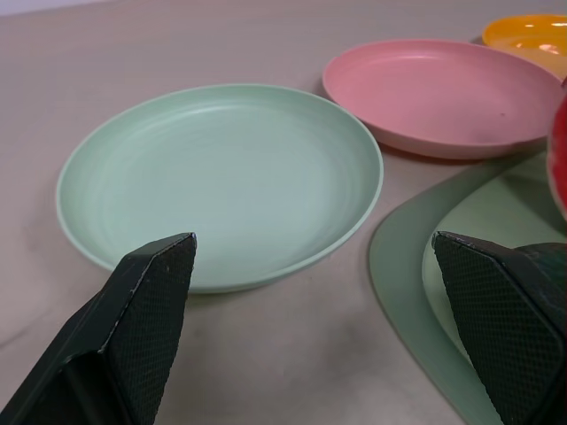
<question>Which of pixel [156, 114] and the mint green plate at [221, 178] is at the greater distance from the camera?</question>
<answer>pixel [156, 114]</answer>
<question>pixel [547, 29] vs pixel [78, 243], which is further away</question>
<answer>pixel [547, 29]</answer>
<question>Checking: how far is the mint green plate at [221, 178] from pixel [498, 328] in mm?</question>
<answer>191</answer>
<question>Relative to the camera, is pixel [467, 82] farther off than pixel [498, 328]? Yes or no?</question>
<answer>yes</answer>
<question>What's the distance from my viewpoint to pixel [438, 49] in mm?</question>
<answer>353</answer>
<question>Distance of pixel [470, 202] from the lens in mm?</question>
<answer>212</answer>
